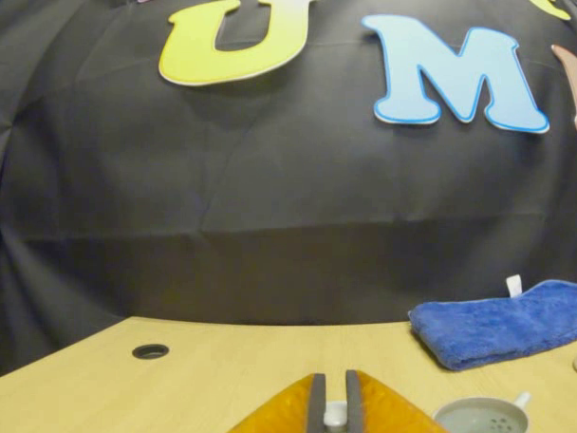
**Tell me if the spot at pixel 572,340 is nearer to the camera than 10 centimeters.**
no

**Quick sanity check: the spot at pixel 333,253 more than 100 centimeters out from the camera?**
no

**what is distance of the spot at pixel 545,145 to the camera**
43.0 centimeters

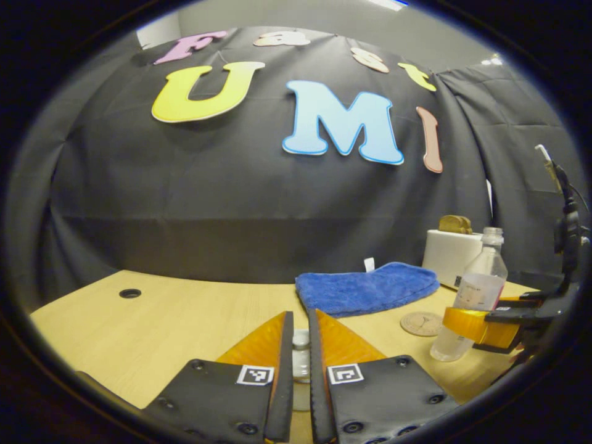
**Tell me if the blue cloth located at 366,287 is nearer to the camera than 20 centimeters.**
no

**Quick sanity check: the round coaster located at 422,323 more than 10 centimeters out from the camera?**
yes

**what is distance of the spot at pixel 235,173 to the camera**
46.4 centimeters

